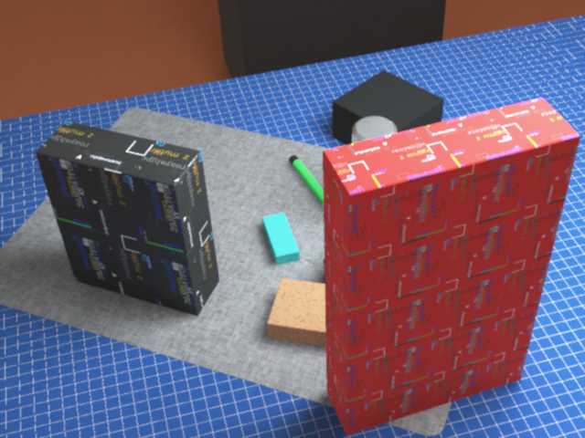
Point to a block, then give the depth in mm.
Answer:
(281, 239), 1020 mm

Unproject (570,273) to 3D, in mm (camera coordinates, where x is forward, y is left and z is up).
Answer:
(985, -329, -64)

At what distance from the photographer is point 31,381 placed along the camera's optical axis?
2.951 ft

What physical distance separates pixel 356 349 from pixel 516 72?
28.13 inches

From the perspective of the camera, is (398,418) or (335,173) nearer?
(335,173)

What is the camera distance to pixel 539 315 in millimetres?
940

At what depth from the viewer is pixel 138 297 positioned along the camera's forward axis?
38.48 inches

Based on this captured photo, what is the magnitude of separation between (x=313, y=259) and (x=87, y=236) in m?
0.271

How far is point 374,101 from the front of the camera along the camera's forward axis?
114.5 centimetres

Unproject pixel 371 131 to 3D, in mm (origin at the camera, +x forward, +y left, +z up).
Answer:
(979, -93, 102)

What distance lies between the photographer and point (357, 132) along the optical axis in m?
0.979

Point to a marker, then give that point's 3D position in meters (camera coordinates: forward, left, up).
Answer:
(307, 178), at (1.111, -0.020, 0.054)

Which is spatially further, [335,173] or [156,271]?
[156,271]

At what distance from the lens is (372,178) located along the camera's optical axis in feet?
2.063

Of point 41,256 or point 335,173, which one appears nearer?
point 335,173

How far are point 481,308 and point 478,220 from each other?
0.390 ft

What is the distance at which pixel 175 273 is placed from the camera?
917mm

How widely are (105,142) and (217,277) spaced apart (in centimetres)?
21.4

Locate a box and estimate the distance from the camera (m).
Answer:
(439,257), 0.698 m

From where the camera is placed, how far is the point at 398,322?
0.739 meters
